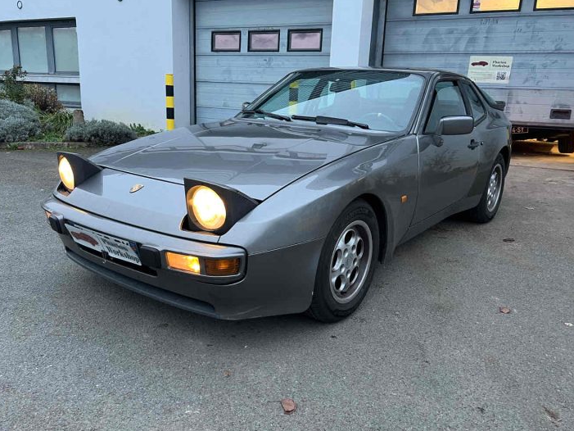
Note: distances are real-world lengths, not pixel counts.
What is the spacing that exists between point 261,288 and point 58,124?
8.94 m

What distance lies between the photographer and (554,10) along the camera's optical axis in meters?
7.22

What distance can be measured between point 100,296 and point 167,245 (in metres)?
1.01

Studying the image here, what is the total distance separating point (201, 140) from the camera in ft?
10.2

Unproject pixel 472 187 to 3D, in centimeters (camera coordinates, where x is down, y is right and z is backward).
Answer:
(-23, 151, -414)

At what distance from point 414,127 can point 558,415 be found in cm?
186

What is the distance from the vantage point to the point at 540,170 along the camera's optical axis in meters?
7.68

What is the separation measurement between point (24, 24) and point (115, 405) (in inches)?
505

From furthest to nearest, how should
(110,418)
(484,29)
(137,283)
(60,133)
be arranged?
(60,133)
(484,29)
(137,283)
(110,418)

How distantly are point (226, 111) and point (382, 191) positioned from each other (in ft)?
24.1

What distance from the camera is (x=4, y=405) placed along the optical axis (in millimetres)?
1986

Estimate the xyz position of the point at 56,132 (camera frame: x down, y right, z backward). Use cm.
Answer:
(-155, -428, -935)

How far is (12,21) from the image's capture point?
12159 mm

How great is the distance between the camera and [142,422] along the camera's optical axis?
1.93 m

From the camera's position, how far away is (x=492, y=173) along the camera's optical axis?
4.60m

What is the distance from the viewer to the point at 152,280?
7.73ft

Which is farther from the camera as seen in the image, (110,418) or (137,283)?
(137,283)

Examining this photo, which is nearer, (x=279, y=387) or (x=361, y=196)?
(x=279, y=387)

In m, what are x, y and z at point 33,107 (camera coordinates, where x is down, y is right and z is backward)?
(-2.21, -5.18, -10.28)

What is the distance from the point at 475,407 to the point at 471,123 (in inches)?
78.0

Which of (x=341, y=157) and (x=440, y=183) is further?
(x=440, y=183)

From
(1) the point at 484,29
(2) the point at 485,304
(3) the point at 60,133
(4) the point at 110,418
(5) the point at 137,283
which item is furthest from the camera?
(3) the point at 60,133

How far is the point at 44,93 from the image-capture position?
1150cm
